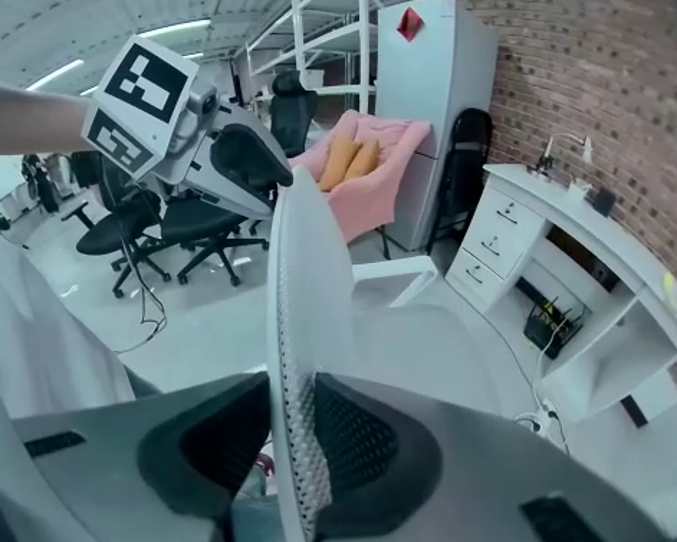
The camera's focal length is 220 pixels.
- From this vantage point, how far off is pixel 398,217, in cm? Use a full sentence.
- Pixel 398,217 appears at a camera distance of 148 centimetres.
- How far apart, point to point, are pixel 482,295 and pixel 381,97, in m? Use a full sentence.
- As the crow flies, pixel 482,295 to pixel 381,97 is 1.32 metres.
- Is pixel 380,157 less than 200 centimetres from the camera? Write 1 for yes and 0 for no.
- 1
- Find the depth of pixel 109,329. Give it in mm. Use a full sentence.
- The z-distance from the camera to pixel 109,329 is 870 millimetres.
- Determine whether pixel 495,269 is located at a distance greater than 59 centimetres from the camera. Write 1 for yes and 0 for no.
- 1
